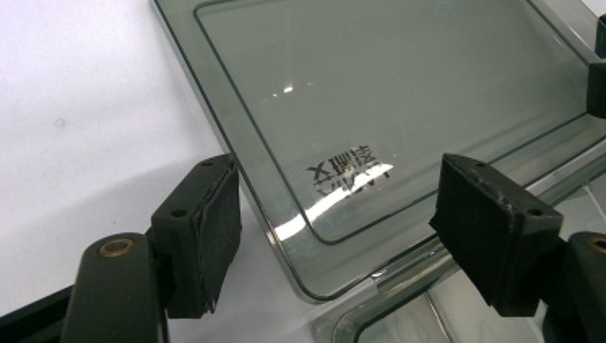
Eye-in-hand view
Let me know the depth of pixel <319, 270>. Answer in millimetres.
around 121 millimetres

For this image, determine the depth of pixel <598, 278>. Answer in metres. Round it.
around 0.06 metres

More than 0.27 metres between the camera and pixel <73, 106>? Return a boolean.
false

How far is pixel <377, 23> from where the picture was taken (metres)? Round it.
around 0.17 metres

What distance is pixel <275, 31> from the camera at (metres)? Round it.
around 0.15 metres

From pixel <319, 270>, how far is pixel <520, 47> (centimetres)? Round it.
around 16 centimetres

